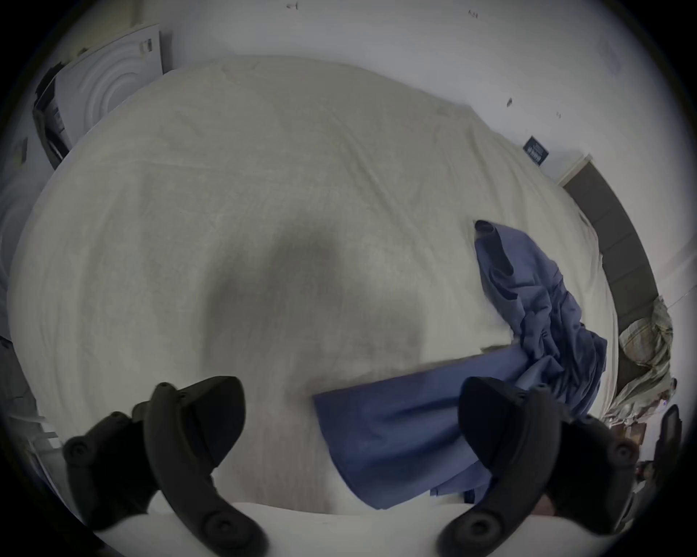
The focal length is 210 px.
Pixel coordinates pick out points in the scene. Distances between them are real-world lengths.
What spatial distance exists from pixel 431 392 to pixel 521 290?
154 millimetres

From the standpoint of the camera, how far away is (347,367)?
4.86 inches

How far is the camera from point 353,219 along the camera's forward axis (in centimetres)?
16.5

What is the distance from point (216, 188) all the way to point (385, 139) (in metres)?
0.212

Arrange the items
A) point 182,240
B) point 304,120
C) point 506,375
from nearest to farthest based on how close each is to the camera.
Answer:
point 182,240 < point 506,375 < point 304,120

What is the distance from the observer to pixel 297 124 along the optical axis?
0.201 metres

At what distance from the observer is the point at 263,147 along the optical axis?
17.5 cm

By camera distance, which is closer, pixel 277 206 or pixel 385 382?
pixel 385 382

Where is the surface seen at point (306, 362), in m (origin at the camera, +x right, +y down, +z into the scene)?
(-0.026, 0.051, 0.119)

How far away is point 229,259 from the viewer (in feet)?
0.423

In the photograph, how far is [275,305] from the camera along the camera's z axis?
0.126 m

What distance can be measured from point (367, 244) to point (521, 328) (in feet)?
0.612

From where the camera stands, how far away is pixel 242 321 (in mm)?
117

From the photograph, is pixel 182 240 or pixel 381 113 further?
pixel 381 113

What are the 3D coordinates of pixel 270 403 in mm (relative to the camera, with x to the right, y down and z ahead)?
(-47, 74, 104)

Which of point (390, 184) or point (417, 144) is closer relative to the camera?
point (390, 184)

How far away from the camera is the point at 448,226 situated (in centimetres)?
19.4

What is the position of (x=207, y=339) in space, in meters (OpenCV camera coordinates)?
(-0.089, 0.038, 0.107)

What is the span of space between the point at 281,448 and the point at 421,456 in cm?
9.8

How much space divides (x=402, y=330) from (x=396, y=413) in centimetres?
5.9

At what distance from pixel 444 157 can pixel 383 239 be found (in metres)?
0.216

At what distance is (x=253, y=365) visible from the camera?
0.109 m

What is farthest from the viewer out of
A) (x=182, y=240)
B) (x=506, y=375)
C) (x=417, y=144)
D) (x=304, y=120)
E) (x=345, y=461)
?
(x=417, y=144)
